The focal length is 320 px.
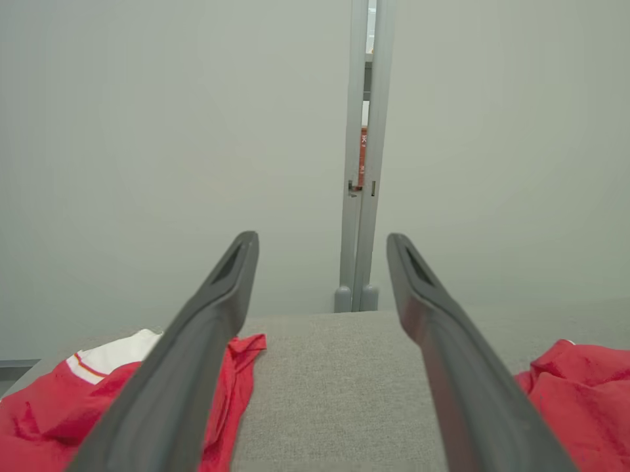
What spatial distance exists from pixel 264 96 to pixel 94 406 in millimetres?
546

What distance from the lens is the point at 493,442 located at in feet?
0.17

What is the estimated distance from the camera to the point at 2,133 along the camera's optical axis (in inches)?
22.18

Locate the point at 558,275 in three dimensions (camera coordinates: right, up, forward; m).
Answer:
(0.636, -0.104, 0.832)

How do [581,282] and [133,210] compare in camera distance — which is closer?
[133,210]

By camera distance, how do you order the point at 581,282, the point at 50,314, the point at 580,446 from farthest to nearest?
the point at 581,282
the point at 50,314
the point at 580,446

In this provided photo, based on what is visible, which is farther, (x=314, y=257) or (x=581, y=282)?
(x=581, y=282)

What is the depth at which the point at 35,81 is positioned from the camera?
1.780 ft

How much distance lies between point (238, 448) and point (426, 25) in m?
0.72

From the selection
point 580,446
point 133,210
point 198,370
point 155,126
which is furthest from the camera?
point 133,210

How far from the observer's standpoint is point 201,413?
0.221 ft

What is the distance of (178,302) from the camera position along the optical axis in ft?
2.39

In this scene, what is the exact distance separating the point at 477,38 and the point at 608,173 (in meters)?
0.47

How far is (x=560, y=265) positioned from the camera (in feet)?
2.69

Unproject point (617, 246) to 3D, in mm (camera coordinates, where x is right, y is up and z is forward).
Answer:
(795, -29, 823)

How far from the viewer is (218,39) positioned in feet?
1.84

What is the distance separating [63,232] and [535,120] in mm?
1028

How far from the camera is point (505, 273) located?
80.9 centimetres

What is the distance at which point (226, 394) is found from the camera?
278 millimetres

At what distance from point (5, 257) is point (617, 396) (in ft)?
3.20

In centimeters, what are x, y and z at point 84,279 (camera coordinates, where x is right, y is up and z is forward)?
(-50.5, -9.6, 68.5)

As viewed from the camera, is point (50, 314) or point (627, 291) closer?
point (50, 314)

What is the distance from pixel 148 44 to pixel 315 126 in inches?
13.29
